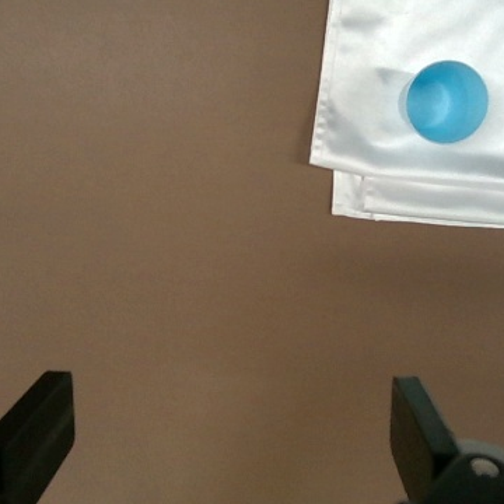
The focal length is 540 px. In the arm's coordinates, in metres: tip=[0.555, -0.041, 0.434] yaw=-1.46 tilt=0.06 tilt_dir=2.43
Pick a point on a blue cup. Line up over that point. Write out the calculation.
Blue cup: pixel (448, 93)
Going straight down, the gripper lands at: (275, 202)
Gap right in the image ≈ 0.163 m
Gap up in the image ≈ 0.111 m
Image right, in the arm's axes = (cos(yaw), sin(yaw)) = (cos(-1.46), sin(-1.46)) = (0.111, -0.994)
Image up, in the arm's axes = (-sin(yaw), cos(yaw)) = (0.994, 0.111)
Move = gap right × image right + gap up × image up = 0.163 × (0.111, -0.994) + 0.111 × (0.994, 0.111) = (0.128, -0.150) m
Target = tip + move = (0.555, -0.041) + (0.128, -0.150) = (0.683, -0.191) m
Length of the move = √(0.128² + (-0.150)²) = 0.197 m
Lined up before moving (within 0.02 m)? 0.197 ≥ 0.02, so no
